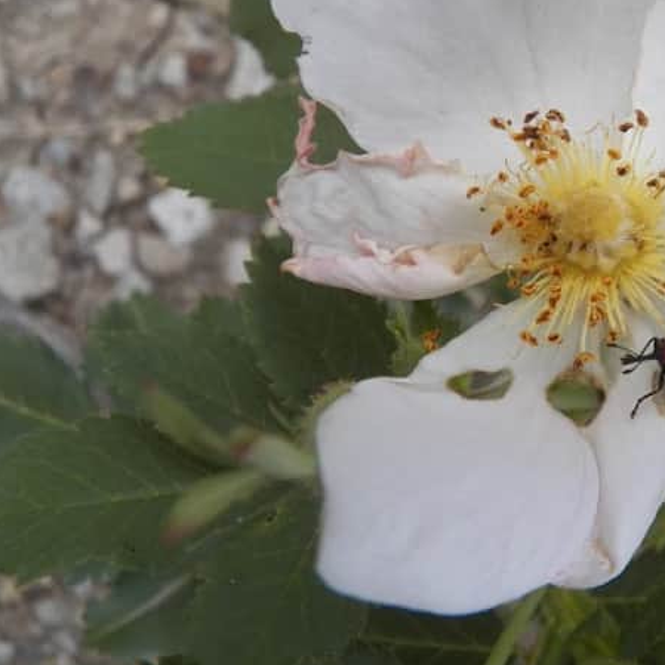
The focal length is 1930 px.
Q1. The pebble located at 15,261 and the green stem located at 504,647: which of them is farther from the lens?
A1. The pebble.

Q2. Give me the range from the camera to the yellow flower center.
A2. 12.8 centimeters.

